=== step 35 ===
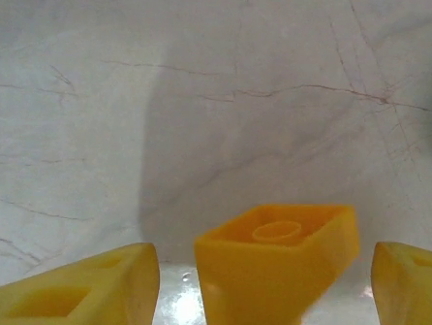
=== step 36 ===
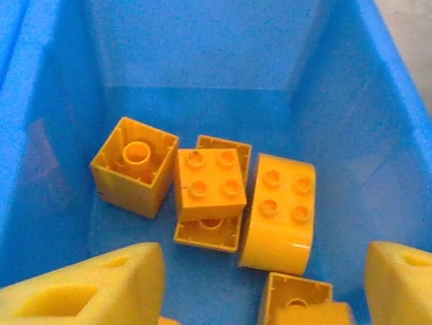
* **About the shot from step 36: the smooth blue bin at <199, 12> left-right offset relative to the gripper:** 0.04 meters to the left.
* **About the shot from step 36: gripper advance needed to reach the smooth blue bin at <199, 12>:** 0.16 meters.
